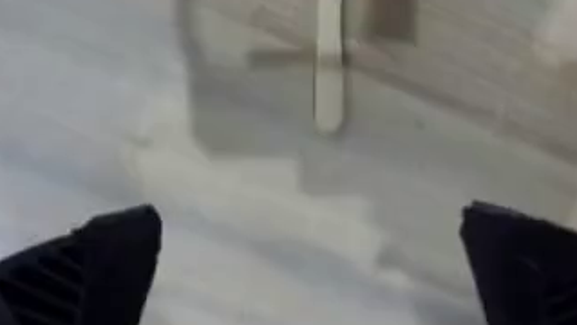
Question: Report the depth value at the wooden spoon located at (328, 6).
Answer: 291mm

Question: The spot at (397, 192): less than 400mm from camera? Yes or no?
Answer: Yes

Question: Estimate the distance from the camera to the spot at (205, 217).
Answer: 343mm

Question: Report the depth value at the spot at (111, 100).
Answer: 320mm

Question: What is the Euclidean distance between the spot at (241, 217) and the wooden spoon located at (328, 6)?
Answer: 117mm

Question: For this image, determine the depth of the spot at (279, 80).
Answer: 309mm

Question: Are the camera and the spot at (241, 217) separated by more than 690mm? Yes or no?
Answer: No

